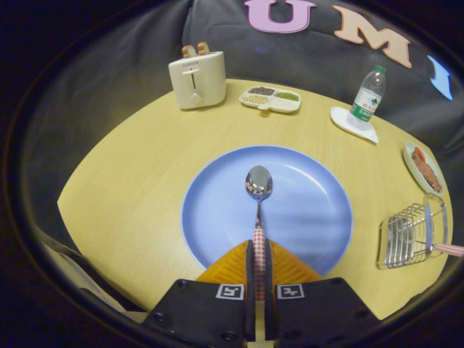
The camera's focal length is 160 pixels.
[request] Find the depth of the yellow wooden table seen at 132,193. (in centimeters) Leave out the unit.
[reply] 24.4
[request] closer one? the cream toaster seen at 197,79 / the round blue plate seen at 315,212
[reply] round blue plate
[request] depth from camera for the metal spoon seen at 259,186
(in centimeters) Leave out the unit.
[reply] 20.4
[request] What's the distance from my viewpoint to the spot at 150,82 (centimeters)? Leave out the unit.
[reply] 61.5
[request] Report the depth value at the spot at 316,94. (in centimeters) Leave out the unit.
[reply] 43.9
[request] Now determine: the spot at 287,265 or the spot at 263,166, which is farther from the camera?
[reply] spot at 263,166
[request] Now find how far the cream toaster seen at 197,79 is from the yellow wooden table seen at 132,193. (in centimeters) Leave out the unit.
[reply] 30.9
[request] How far away does the spot at 376,191 sit from the point where this was shot (centimeters)? Leave out the unit.
[reply] 19.5
